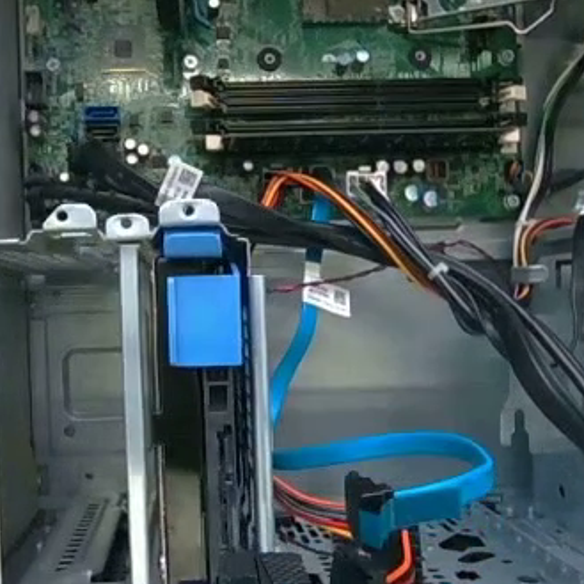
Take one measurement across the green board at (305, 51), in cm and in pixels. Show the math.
Actual span: about 24.4 cm
Opposite edges: (23, 51), (519, 51)
Span in pixels = 519 - 23 = 496 px
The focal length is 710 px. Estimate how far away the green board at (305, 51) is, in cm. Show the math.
Depth = focal length * actual span / span in pixels = 710 * 24.4 / 496 = 34.9 cm
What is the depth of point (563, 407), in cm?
24.2
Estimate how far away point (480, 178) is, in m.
0.350
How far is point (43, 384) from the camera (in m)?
0.355
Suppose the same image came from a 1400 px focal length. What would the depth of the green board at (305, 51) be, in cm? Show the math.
Depth = focal length * actual span / span in pixels = 1400 * 24.4 / 496 = 68.9 cm
